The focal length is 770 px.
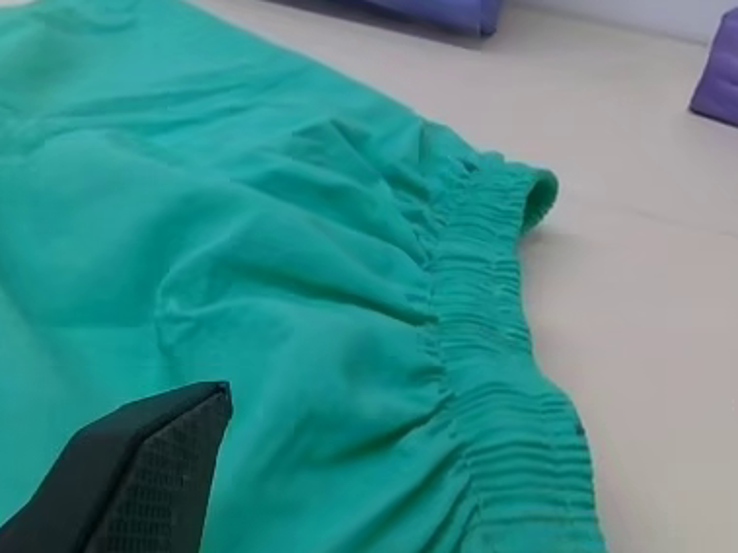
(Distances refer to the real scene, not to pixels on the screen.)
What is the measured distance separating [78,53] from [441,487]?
300 mm

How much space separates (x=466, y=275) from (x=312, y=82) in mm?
179

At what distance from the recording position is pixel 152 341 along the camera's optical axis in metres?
0.194

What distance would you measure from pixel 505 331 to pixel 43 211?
0.137 meters

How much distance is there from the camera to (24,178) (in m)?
0.243

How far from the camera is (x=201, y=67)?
38.0cm

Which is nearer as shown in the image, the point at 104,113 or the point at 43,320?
the point at 43,320

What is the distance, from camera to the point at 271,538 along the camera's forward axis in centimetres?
14.1

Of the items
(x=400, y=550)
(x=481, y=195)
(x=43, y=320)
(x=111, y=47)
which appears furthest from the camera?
(x=111, y=47)

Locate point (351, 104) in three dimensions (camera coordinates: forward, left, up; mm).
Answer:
(354, 7, 77)

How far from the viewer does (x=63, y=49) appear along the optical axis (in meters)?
0.368

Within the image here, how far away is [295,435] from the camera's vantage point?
0.512 ft

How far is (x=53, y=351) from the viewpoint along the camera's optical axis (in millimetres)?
171

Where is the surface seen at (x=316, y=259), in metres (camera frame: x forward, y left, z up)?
(0.215, 0.014, 0.004)

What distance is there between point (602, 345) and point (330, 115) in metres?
0.150

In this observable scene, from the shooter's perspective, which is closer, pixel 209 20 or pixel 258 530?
pixel 258 530

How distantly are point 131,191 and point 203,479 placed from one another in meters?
0.151

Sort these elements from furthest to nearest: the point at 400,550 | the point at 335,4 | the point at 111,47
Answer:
the point at 335,4 → the point at 111,47 → the point at 400,550

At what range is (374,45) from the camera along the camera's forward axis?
491 millimetres

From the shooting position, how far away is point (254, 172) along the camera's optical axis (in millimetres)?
256

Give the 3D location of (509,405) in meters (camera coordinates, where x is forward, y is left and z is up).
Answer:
(0.177, -0.033, -0.030)

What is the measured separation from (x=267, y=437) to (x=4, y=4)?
0.382 meters

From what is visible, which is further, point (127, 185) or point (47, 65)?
point (47, 65)
